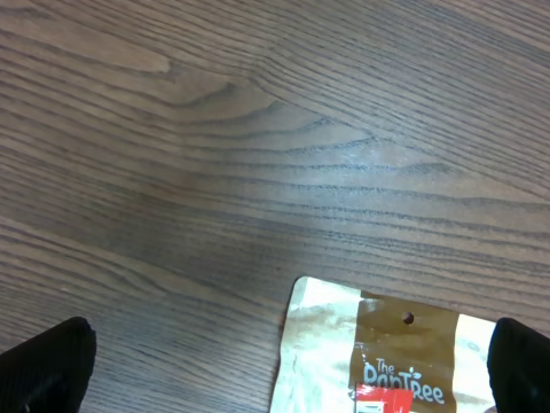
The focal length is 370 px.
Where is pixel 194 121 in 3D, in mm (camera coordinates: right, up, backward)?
(-50, 53, -233)

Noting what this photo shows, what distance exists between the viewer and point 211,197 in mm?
237

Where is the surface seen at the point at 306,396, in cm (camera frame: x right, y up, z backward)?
(2.1, -12.5, -24.3)

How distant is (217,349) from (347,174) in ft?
0.465

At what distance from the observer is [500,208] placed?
247 mm

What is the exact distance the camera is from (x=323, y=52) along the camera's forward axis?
0.234 m

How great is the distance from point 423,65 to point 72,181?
0.767ft

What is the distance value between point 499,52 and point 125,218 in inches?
10.45

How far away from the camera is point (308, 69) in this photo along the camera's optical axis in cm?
23.5

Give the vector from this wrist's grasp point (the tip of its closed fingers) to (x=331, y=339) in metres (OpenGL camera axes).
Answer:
(0.035, -0.053, -0.148)

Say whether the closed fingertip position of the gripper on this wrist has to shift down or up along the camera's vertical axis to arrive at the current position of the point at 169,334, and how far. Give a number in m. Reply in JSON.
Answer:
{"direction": "down", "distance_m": 0.048}

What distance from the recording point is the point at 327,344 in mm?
243

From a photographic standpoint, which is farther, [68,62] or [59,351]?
[68,62]

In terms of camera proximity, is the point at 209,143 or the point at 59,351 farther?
the point at 209,143

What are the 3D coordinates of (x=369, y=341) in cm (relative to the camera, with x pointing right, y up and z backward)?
(6.3, -8.9, -24.4)

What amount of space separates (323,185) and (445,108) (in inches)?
3.75

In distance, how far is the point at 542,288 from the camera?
25.2 cm

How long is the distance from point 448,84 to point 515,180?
8.0 cm

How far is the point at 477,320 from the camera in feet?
0.818

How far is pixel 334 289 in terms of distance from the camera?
24.3 centimetres

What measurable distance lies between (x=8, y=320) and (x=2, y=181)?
0.087 m

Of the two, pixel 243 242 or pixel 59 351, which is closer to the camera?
pixel 59 351

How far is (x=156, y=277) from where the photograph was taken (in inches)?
9.38

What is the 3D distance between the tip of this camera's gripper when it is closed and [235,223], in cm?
14.8

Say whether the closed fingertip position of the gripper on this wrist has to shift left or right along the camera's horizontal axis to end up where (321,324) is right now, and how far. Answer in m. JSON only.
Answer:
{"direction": "right", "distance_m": 0.028}
